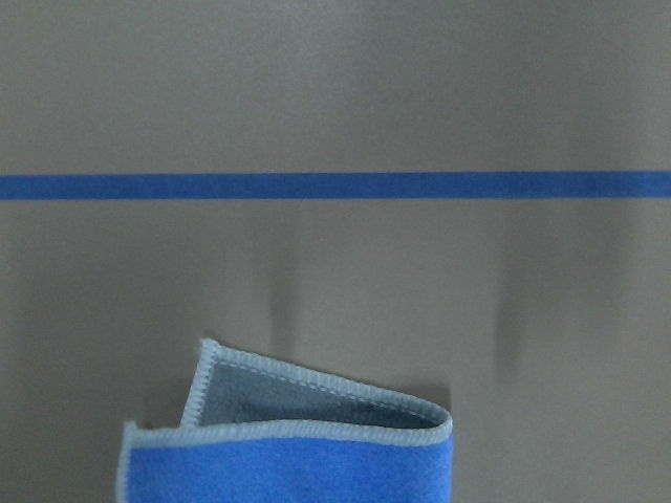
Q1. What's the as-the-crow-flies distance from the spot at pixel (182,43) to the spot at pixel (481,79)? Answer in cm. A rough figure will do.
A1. 12 centimetres

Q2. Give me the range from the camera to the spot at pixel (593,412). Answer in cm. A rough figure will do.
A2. 19 centimetres

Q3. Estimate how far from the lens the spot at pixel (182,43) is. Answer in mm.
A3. 188 millimetres

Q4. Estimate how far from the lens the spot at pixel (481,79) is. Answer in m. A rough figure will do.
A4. 0.18 metres

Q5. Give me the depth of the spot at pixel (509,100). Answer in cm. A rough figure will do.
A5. 18 centimetres

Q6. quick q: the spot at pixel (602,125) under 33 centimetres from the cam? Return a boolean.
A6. true

